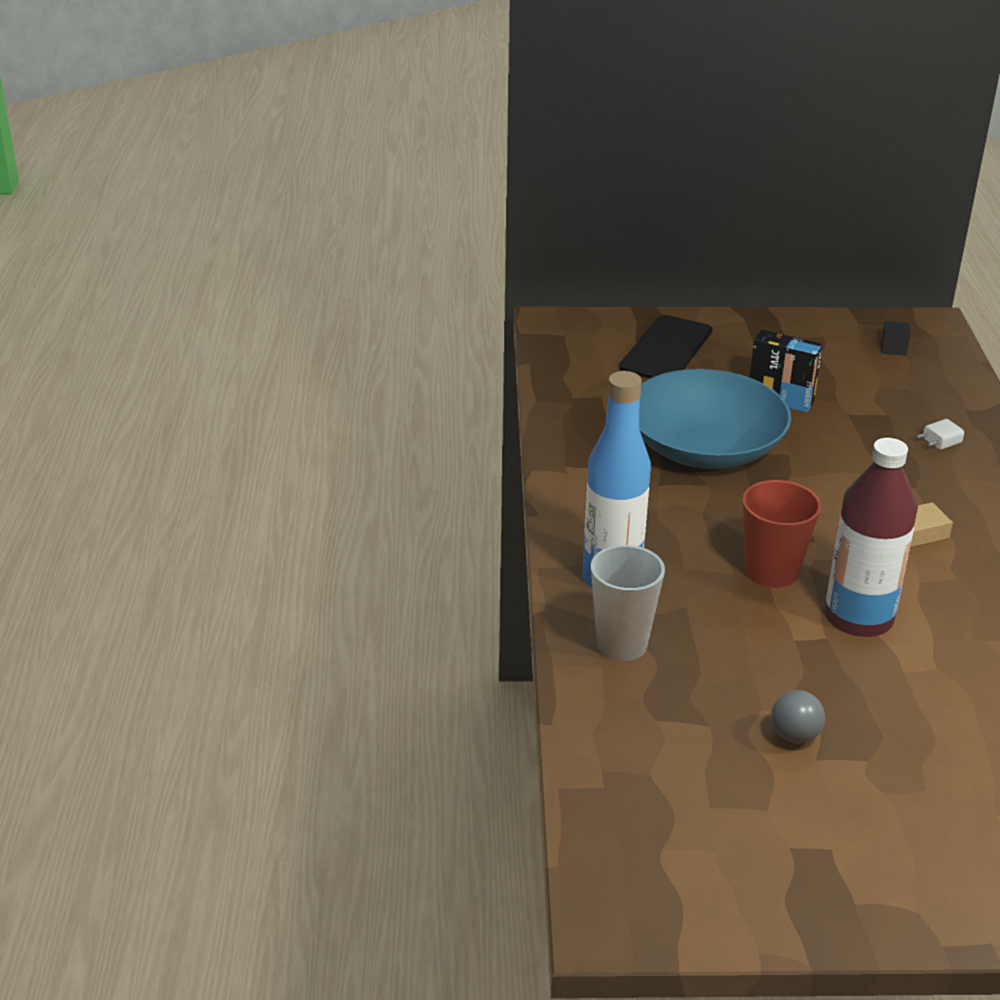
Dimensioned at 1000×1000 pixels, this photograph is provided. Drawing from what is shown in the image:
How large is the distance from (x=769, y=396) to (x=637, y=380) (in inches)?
15.34

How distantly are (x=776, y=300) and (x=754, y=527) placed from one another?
26.42 inches

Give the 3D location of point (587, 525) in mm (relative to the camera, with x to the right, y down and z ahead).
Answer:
(86, 25, 1523)

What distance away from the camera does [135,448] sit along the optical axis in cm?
304.0

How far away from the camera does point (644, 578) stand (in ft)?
4.801

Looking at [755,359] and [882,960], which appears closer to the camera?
[882,960]

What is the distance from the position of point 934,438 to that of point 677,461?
31.0 cm

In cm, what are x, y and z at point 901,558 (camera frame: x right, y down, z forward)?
(37.6, 5.5, 145.2)

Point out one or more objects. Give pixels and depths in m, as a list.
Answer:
- block [895,338]: 1.934 m

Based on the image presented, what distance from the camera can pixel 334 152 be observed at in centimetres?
425.7

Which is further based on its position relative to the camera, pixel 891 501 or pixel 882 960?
pixel 891 501

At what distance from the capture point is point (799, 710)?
53.11 inches

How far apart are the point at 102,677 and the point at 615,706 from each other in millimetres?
1316

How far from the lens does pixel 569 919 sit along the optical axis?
121.3 centimetres

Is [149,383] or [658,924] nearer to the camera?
[658,924]

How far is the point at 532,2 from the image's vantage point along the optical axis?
6.129 ft

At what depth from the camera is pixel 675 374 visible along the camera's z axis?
1811mm

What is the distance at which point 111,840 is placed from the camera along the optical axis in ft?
7.254
